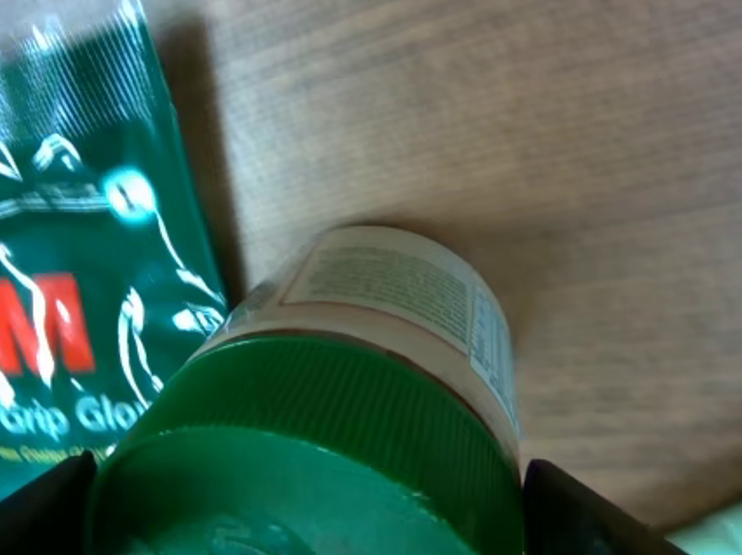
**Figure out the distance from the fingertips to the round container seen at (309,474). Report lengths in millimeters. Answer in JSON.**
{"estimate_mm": 29}

